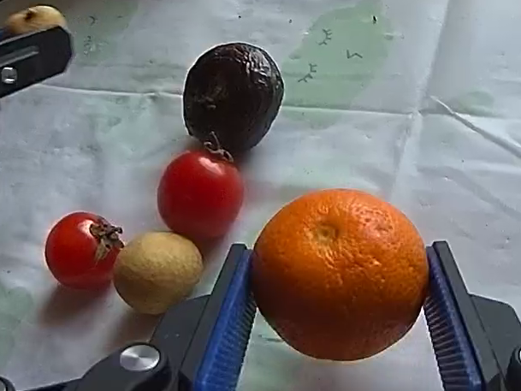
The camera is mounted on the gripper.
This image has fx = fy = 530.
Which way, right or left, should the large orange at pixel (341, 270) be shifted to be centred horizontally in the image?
left
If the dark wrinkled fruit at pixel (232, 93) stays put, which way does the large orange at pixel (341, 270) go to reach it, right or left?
left
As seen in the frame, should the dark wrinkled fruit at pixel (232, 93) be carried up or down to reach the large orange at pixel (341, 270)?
down
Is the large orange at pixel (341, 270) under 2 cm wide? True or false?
False
